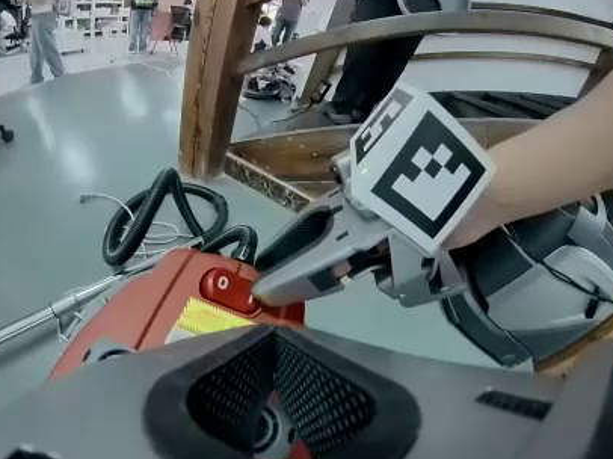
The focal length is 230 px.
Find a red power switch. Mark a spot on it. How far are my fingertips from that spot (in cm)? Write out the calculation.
Where the fingertips would meet: at (289, 321), depth ~ 11.0 cm
Red power switch: at (221, 284), depth ~ 19.0 cm
Forward = object depth - fingertip depth = 19.0 - 11.0 = 8.0 cm
Right of the fingertips ~ -5.4 cm
Down from the fingertips ~ 0.5 cm
Total distance = sqrt(forward**2 + right**2 + down**2) = sqrt(8.0**2 + (-5.4)**2 + 0.5**2) = 9.7 cm
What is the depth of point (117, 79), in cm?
164.3
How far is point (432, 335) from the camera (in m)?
0.705
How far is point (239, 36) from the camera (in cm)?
59.0
